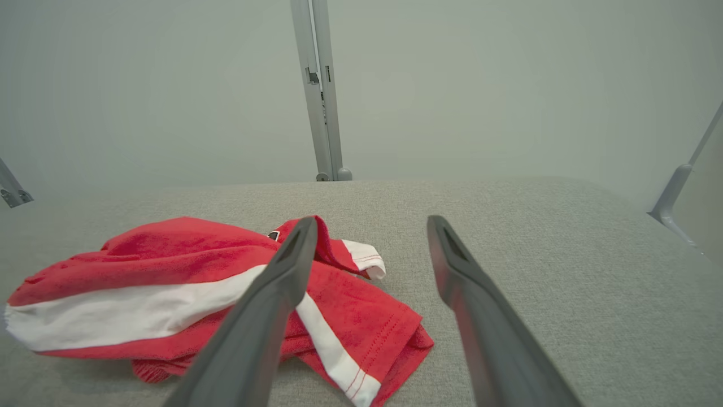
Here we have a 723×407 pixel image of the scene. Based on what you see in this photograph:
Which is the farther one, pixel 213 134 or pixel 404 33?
pixel 213 134

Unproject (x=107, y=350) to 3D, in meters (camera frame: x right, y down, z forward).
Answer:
(-0.162, 0.094, 0.169)

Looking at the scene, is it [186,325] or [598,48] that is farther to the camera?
[598,48]

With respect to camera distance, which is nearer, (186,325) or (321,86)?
(186,325)

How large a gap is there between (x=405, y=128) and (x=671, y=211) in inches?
32.05

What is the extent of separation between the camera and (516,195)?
15.32 inches

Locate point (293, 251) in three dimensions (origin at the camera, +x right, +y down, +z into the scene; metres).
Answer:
(-0.022, 0.016, 0.092)

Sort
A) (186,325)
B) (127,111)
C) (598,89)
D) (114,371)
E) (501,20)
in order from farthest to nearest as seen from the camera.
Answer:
(127,111) > (598,89) > (501,20) > (114,371) > (186,325)

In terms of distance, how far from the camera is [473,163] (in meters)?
0.745

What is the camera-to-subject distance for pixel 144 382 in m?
0.194

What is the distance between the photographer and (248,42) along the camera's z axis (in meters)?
0.608

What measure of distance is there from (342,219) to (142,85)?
670 millimetres

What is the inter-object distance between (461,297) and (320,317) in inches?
4.76

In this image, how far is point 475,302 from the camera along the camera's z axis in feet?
0.230

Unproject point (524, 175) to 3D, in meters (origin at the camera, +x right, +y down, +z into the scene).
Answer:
(0.445, -0.075, 0.756)

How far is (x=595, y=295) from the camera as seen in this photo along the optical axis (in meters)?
0.238

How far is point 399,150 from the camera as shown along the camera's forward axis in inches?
29.09

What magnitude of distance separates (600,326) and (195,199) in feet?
1.623

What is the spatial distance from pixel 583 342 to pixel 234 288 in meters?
0.254

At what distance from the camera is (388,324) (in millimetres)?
189

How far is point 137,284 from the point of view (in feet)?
0.618

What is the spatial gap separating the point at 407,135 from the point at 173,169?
65.6 cm

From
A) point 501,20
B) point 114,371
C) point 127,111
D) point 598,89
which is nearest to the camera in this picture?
point 114,371
